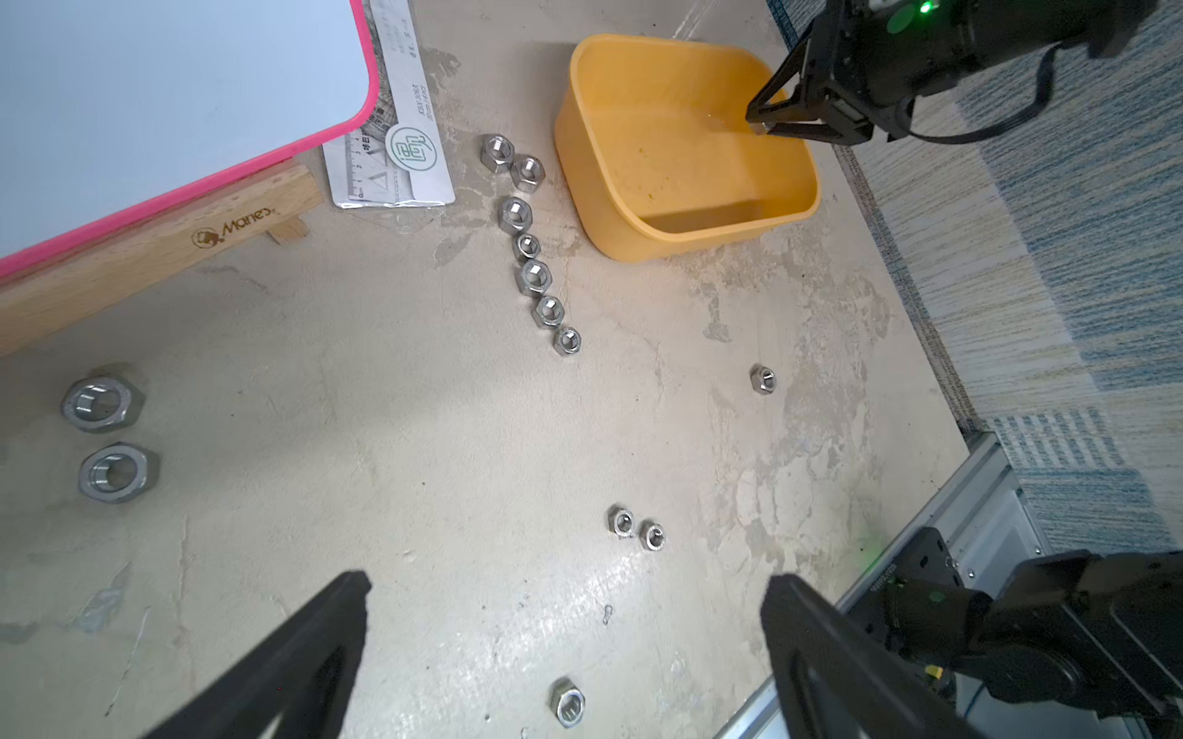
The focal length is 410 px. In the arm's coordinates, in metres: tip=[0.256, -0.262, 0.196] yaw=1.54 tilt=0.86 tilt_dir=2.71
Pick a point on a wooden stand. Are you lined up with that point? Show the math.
Wooden stand: at (108, 273)
Going straight down, the gripper lands at: (455, 537)
Gap right in the image ≈ -0.155 m
Gap up in the image ≈ 0.103 m
Image right, in the arm's axes = (cos(yaw), sin(yaw)) = (cos(1.54), sin(1.54)) = (0.031, 1.000)
Image up, in the arm's axes = (-sin(yaw), cos(yaw)) = (-1.000, 0.031)
Move = gap right × image right + gap up × image up = -0.155 × (0.031, 1.000) + 0.103 × (-1.000, 0.031) = (-0.108, -0.152) m
Target = tip + move = (0.256, -0.262) + (-0.108, -0.152) = (0.148, -0.414) m
Distance to move = √((-0.108)² + (-0.152)²) = 0.186 m
Lined up (within 0.02 m)? 0.186 ≥ 0.02, so no
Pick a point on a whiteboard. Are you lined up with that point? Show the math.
Whiteboard: at (150, 93)
Going straight down, the gripper lands at: (455, 537)
Gap right in the image ≈ -0.145 m
Gap up in the image ≈ 0.164 m
Image right, in the arm's axes = (cos(yaw), sin(yaw)) = (cos(1.54), sin(1.54)) = (0.031, 1.000)
Image up, in the arm's axes = (-sin(yaw), cos(yaw)) = (-1.000, 0.031)
Move = gap right × image right + gap up × image up = -0.145 × (0.031, 1.000) + 0.164 × (-1.000, 0.031) = (-0.168, -0.140) m
Target = tip + move = (0.256, -0.262) + (-0.168, -0.140) = (0.088, -0.402) m
Distance to move = √((-0.168)² + (-0.140)²) = 0.219 m
Lined up (within 0.02 m)? 0.219 ≥ 0.02, so no
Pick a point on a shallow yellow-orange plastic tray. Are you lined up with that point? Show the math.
Shallow yellow-orange plastic tray: at (679, 183)
Going straight down, the gripper lands at: (455, 537)
Gap right in the image ≈ 0.182 m
Gap up in the image ≈ 0.288 m
Image right, in the arm's axes = (cos(yaw), sin(yaw)) = (cos(1.54), sin(1.54)) = (0.031, 1.000)
Image up, in the arm's axes = (-sin(yaw), cos(yaw)) = (-1.000, 0.031)
Move = gap right × image right + gap up × image up = 0.182 × (0.031, 1.000) + 0.288 × (-1.000, 0.031) = (-0.282, 0.191) m
Target = tip + move = (0.256, -0.262) + (-0.282, 0.191) = (-0.026, -0.071) m
Distance to move = √((-0.282)² + 0.191²) = 0.341 m
Lined up (within 0.02 m)? 0.341 ≥ 0.02, so no
